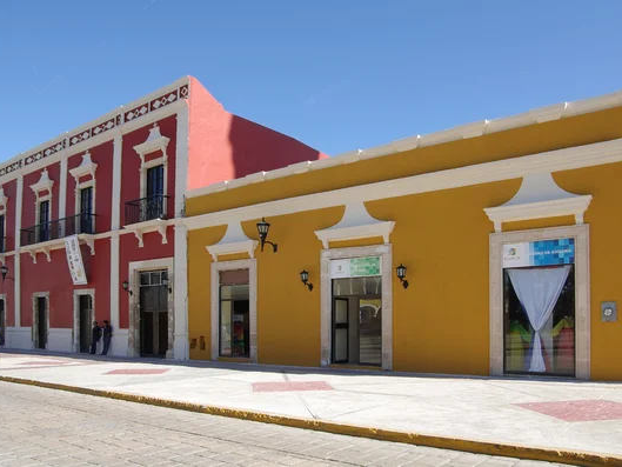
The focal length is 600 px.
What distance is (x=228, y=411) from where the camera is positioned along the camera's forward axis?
29.1 ft

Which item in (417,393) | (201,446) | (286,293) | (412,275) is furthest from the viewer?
(286,293)

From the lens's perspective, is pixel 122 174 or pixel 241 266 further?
pixel 122 174

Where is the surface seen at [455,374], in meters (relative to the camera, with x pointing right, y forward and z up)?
(3.01, 12.49, -2.93)

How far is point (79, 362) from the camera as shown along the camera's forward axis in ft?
62.4

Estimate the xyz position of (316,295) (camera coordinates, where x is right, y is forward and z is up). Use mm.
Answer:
(151, 15384, -1586)

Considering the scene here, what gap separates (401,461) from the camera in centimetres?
589

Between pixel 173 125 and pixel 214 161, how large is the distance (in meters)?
1.80

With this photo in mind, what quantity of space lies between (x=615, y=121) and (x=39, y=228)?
23.4 metres

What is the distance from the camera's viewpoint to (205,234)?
18.8 metres

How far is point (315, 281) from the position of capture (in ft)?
50.7

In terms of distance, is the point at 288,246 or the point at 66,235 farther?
the point at 66,235

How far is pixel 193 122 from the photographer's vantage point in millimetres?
19874

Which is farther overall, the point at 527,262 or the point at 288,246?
the point at 288,246

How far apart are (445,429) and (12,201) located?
90.2ft

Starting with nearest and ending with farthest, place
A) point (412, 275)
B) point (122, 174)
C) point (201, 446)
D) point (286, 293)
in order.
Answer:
point (201, 446) < point (412, 275) < point (286, 293) < point (122, 174)

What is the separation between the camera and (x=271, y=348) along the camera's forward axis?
53.8 ft

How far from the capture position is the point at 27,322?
27.1m

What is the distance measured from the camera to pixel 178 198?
19.7 m

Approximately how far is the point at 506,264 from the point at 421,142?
3416mm

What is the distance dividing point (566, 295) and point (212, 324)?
10.6m

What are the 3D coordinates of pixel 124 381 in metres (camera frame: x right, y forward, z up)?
(-4.02, 13.12, -3.19)

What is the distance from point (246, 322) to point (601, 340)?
381 inches
